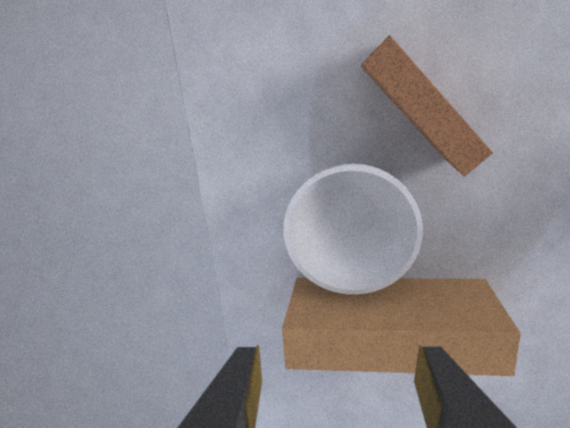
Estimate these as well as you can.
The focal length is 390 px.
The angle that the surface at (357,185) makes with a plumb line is 51 degrees.
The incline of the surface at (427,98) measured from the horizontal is 0 degrees.
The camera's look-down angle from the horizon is 68 degrees.
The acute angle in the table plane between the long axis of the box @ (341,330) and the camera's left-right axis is 4 degrees.
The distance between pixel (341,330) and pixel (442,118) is 0.18 metres.
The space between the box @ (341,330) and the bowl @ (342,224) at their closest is 0.01 metres.
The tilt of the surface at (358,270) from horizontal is 60 degrees.
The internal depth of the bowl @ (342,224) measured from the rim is 0.05 metres.
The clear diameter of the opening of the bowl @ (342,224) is 0.11 metres.
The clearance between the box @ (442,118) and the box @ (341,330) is 0.12 metres.
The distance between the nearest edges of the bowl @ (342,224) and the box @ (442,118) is 0.04 metres.
